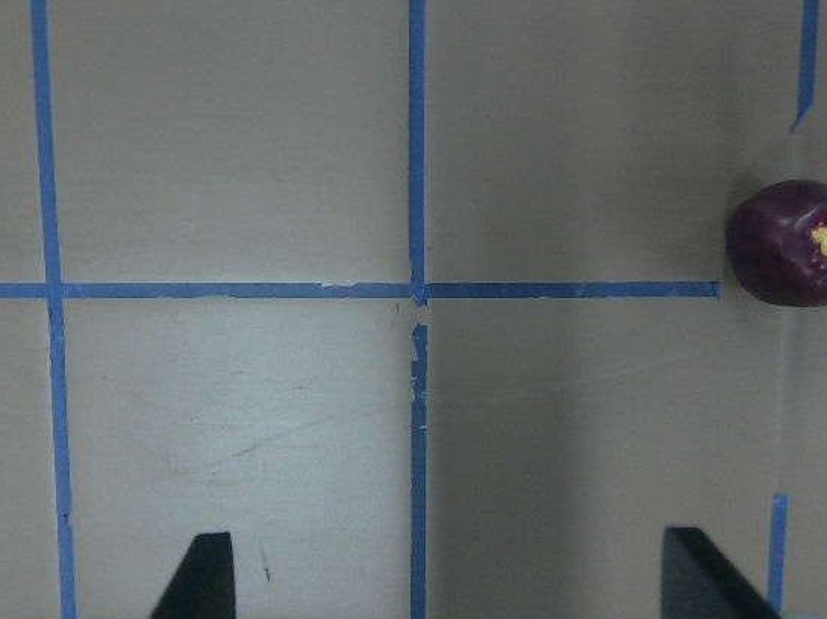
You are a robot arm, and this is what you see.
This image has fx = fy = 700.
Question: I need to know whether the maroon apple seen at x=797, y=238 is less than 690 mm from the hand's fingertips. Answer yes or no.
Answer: Yes.

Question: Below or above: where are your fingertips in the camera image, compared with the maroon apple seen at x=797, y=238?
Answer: Below.

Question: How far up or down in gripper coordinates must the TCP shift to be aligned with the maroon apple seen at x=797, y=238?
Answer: 62 mm up.

